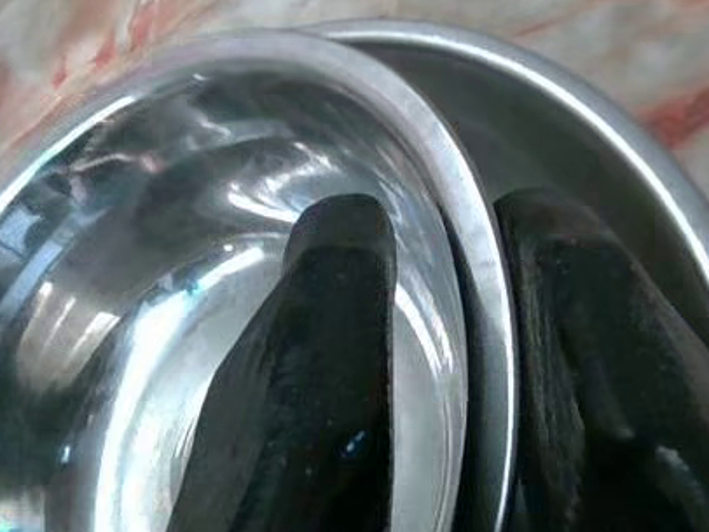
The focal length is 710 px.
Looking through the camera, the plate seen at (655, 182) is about 11.9 cm away.
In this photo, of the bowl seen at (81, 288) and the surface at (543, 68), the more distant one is the bowl seen at (81, 288).
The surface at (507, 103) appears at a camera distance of 14.8 cm.
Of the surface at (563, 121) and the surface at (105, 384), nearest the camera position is the surface at (563, 121).
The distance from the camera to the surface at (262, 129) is 14.0 cm.
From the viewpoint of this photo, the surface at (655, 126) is 14.2 cm away.
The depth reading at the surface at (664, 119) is 14.2 cm.
